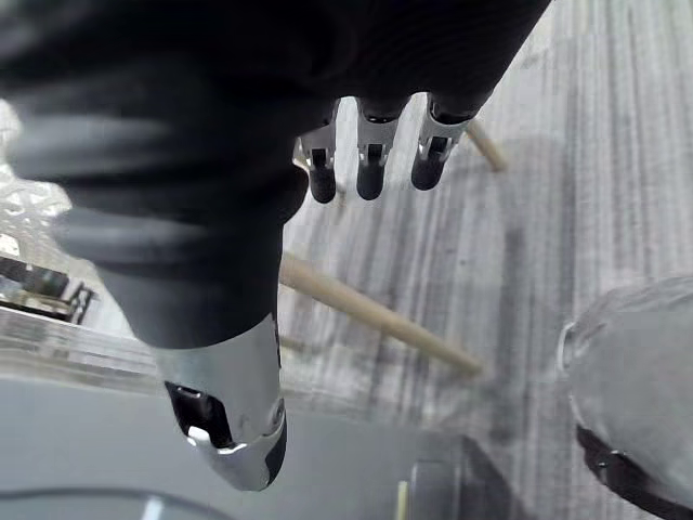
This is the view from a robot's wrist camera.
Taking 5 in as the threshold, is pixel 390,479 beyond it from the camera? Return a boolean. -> true
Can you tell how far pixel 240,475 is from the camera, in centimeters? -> 7.5 cm
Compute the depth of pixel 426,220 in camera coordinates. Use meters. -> 0.652 m
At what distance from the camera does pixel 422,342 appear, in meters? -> 0.402 m
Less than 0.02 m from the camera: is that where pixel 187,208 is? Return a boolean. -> false
